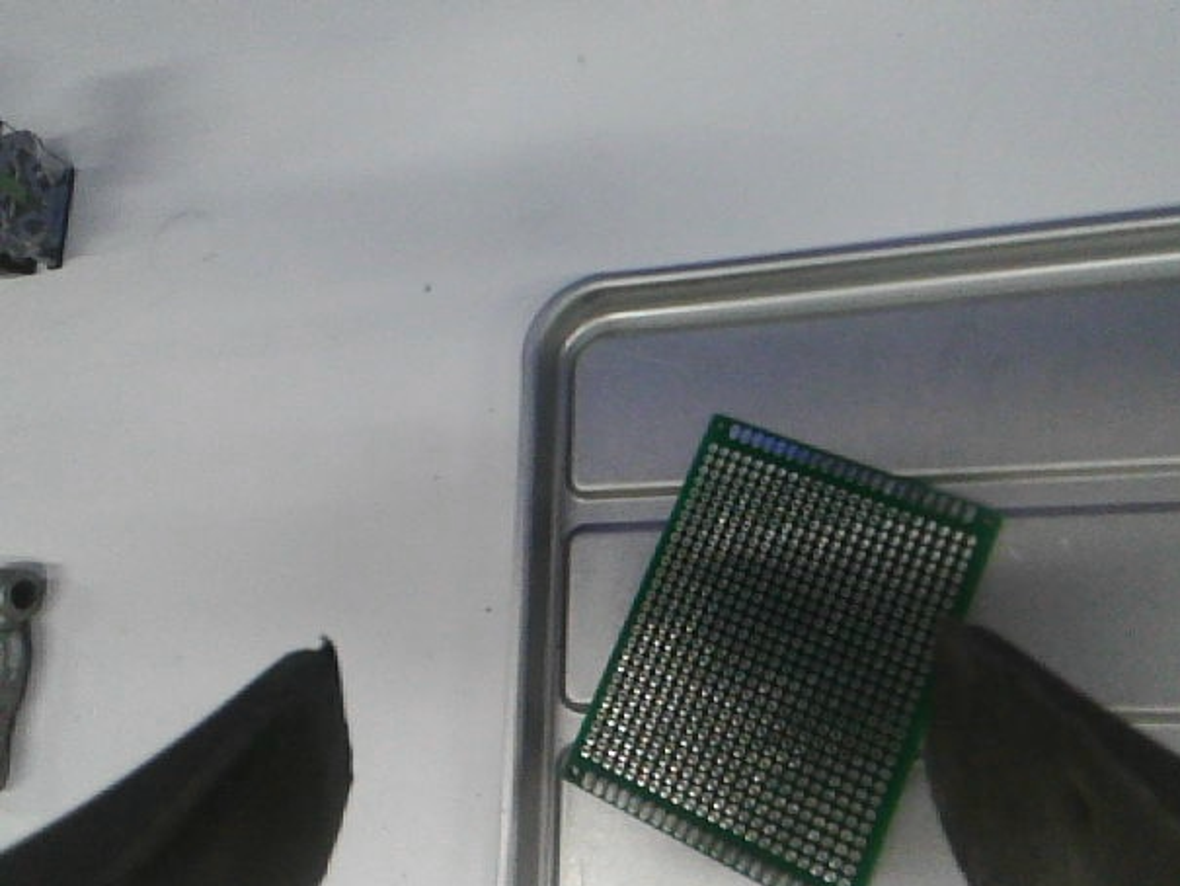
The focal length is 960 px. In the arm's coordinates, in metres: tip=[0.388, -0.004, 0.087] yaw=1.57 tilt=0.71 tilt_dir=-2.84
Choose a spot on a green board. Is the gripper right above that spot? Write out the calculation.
Green board: at (755, 721)
Where the gripper would land: (741, 728)
Offset right in the image ≈ 0.003 m
Offset up in the image ≈ 0.002 m
Image right, in the arm's axes = (cos(yaw), sin(yaw)) = (cos(1.57), sin(1.57)) = (0.001, 1.000)
Image up, in the arm's axes = (-sin(yaw), cos(yaw)) = (-1.000, 0.001)
Move = offset right × image right + offset up × image up = 0.003 × (0.001, 1.000) + 0.002 × (-1.000, 0.001) = (-0.002, 0.003) m
Goal = tip + move = (0.388, -0.004) + (-0.002, 0.003) = (0.386, -0.001) m
Length of the move = √((-0.002)² + 0.003²) = 0.004 m
Lined up (within 0.02 m)? 0.004 < 0.02, so yes
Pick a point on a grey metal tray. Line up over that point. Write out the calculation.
Grey metal tray: at (1050, 371)
Where the gripper would land: (741, 728)
Offset right in the image ≈ 0.065 m
Offset up in the image ≈ 0.067 m
Image right, in the arm's axes = (cos(yaw), sin(yaw)) = (cos(1.57), sin(1.57)) = (0.001, 1.000)
Image up, in the arm's axes = (-sin(yaw), cos(yaw)) = (-1.000, 0.001)
Move = offset right × image right + offset up × image up = 0.065 × (0.001, 1.000) + 0.067 × (-1.000, 0.001) = (-0.067, 0.065) m
Goal = tip + move = (0.388, -0.004) + (-0.067, 0.065) = (0.321, 0.061) m
Length of the move = √((-0.067)² + 0.065²) = 0.093 m
Lined up already (within 0.02 m)? 0.093 ≥ 0.02, so no
